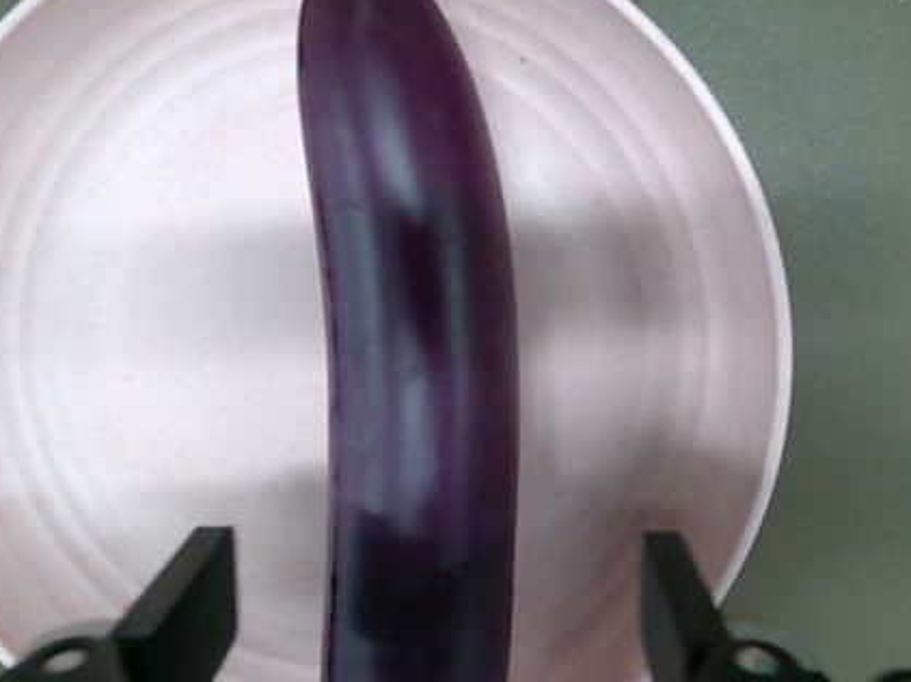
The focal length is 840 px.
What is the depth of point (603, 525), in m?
0.191
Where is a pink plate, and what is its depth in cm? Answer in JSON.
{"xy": [104, 383], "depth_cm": 19.8}
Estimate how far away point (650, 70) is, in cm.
17.0
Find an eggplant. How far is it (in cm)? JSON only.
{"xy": [396, 137], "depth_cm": 14.8}
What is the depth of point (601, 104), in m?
0.180
